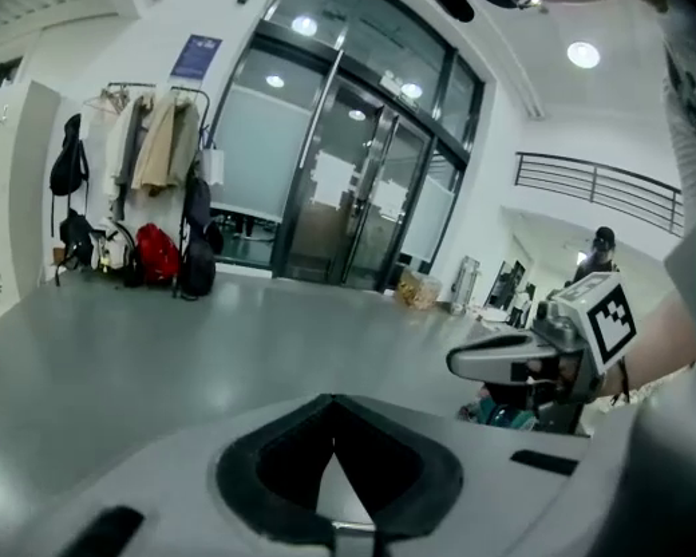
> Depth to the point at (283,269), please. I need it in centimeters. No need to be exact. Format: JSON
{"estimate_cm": 239}
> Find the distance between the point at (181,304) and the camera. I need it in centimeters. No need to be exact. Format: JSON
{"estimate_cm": 117}
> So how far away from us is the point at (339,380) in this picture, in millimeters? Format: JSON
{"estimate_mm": 1069}
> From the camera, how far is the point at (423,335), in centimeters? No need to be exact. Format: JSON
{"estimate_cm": 219}
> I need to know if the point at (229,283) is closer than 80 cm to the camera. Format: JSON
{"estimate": false}
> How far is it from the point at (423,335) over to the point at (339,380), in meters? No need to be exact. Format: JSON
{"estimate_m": 1.45}
